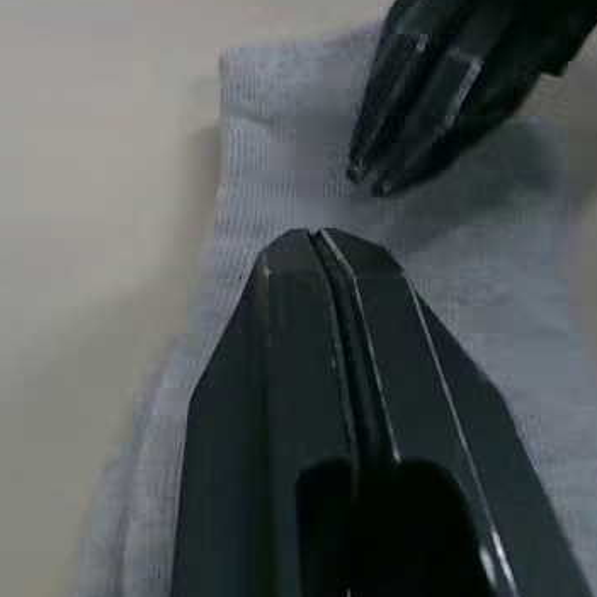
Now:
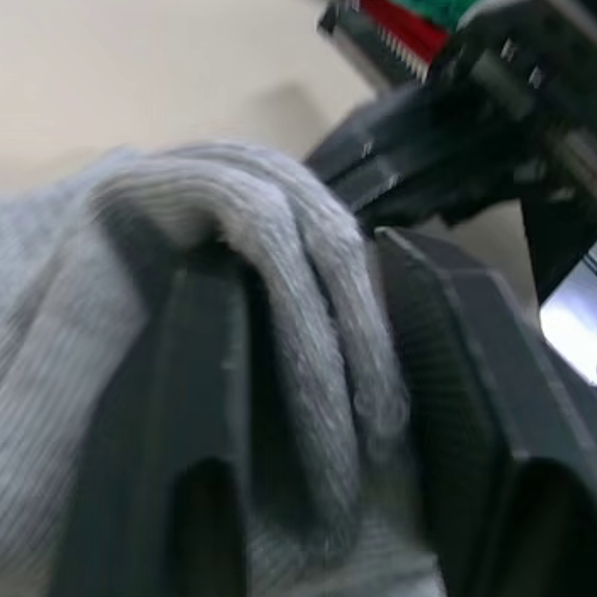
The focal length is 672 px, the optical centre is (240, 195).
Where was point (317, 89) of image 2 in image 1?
out of view
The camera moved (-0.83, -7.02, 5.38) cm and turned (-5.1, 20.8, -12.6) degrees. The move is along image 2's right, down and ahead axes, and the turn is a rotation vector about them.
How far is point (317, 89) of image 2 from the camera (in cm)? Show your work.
Match in image 1: out of view, so can't triangulate
Depth by eye ~ 25.8 cm
